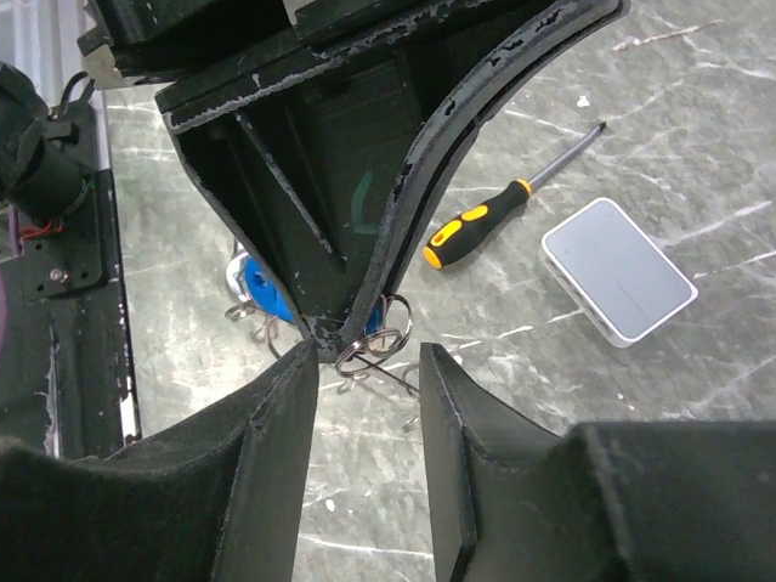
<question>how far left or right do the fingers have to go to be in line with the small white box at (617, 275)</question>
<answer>That's 17.6 centimeters to the right.</answer>
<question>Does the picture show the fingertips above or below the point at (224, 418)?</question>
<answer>In the picture, the fingertips are above the point at (224, 418).</answer>
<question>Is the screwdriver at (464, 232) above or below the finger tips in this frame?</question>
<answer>The screwdriver at (464, 232) appears above the finger tips in the frame.</answer>
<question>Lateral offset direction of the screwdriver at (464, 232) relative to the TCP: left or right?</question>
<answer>I'm going with right.</answer>
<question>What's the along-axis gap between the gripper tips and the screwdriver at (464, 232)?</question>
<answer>21.7 centimeters in the pointing direction.</answer>
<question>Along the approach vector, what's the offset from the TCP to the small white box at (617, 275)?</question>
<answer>Approx. 18.0 centimeters.</answer>
